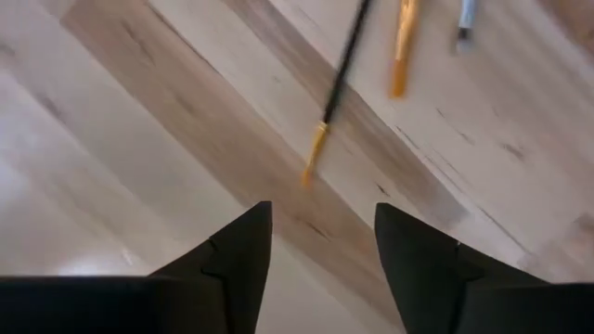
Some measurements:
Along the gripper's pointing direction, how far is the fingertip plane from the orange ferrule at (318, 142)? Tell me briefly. 6.0 centimeters ahead.
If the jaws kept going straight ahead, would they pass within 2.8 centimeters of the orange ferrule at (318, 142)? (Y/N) Y
